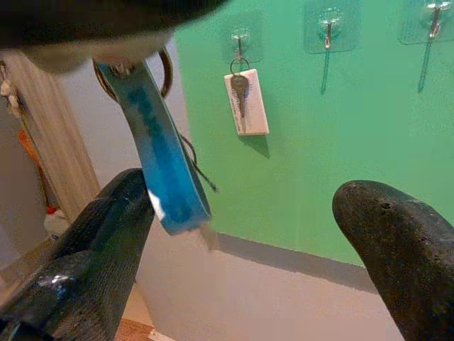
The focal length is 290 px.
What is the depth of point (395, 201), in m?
0.075
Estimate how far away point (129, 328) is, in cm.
91.3
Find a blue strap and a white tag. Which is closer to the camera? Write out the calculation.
Blue strap: at (175, 190), depth ≈ 8.9 cm
White tag: at (256, 122), depth ≈ 35.7 cm
Comparison: 8.9 < 35.7
Answer: blue strap
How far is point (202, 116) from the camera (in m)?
0.400
